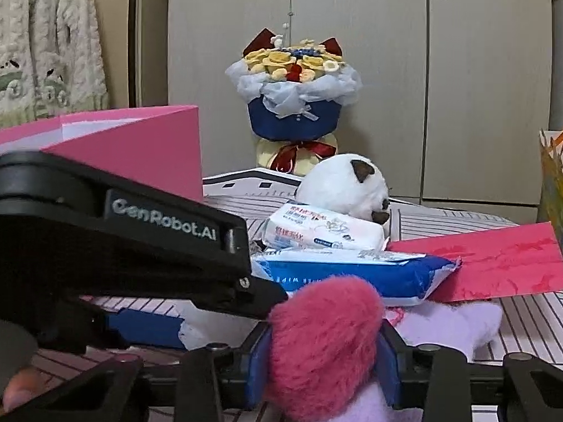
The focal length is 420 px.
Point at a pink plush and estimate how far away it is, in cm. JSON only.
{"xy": [325, 329], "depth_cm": 12.5}
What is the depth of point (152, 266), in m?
0.11
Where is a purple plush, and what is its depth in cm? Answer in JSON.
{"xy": [421, 327], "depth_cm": 17.8}
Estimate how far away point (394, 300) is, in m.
0.19
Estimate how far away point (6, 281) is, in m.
0.10
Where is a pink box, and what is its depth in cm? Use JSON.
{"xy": [152, 146], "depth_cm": 31.8}
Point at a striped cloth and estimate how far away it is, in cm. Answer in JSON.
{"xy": [548, 327], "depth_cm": 24.7}
